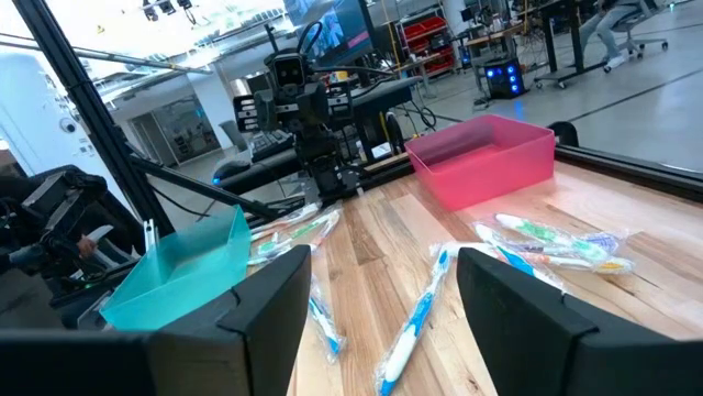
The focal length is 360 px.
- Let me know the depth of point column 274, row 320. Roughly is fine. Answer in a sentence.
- It's about 7 cm away.
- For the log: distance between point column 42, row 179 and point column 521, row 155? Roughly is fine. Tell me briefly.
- Best guess: 95 cm.
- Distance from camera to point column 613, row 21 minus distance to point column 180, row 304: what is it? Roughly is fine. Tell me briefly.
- Approximately 330 cm.
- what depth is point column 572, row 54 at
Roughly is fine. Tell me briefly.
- Roughly 438 cm from the viewpoint.
